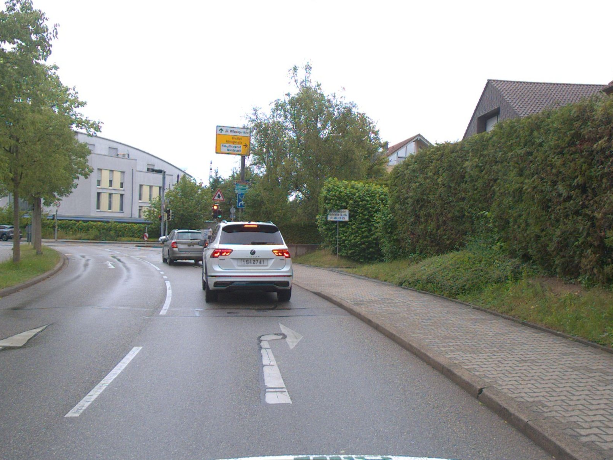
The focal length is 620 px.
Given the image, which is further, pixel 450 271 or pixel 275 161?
pixel 275 161

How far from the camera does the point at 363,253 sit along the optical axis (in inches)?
943

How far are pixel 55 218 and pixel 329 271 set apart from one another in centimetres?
5287

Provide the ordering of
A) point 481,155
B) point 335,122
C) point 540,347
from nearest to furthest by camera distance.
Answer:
point 540,347, point 481,155, point 335,122

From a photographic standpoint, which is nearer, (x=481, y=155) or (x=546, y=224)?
(x=546, y=224)

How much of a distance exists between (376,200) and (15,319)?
615 inches

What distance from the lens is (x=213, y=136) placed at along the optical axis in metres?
34.7

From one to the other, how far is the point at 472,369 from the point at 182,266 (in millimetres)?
20973

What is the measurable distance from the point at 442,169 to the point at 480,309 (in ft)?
20.4

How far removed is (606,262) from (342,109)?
2475cm

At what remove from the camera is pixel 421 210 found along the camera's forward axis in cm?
1775

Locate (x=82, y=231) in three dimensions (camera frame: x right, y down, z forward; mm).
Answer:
(-25002, 158, 69353)

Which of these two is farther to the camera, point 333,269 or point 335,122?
point 335,122

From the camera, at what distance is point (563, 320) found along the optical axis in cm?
863

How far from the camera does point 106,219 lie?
73.7 m

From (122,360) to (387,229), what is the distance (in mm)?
13898

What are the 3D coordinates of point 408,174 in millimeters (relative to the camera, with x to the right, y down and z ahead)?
(3109, -1598, 18814)

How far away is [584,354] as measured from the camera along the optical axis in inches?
279

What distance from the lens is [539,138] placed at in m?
10.9

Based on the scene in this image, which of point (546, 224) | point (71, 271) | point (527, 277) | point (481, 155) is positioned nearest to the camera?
point (546, 224)

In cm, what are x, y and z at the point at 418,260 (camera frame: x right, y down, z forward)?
(330, 85, 1818)

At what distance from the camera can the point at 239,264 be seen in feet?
40.0

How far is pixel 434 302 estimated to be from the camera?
12123 mm
